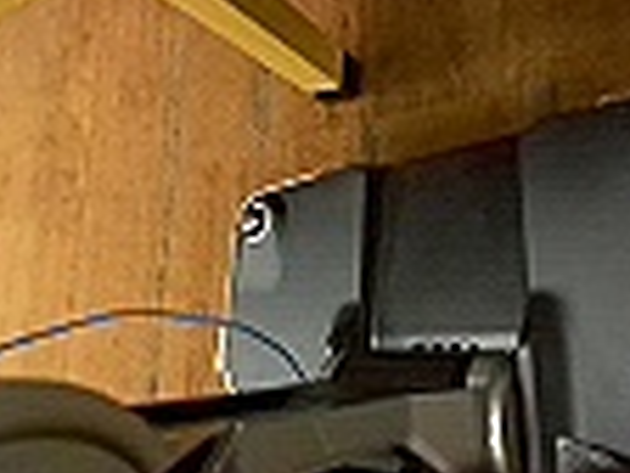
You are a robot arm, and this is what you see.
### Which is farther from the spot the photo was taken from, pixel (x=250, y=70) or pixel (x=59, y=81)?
pixel (x=59, y=81)

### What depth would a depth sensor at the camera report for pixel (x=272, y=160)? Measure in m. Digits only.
1.105

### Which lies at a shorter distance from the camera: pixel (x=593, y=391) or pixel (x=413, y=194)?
pixel (x=593, y=391)

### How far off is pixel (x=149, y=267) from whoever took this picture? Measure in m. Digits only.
1.309

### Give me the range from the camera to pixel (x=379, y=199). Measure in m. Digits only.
0.636

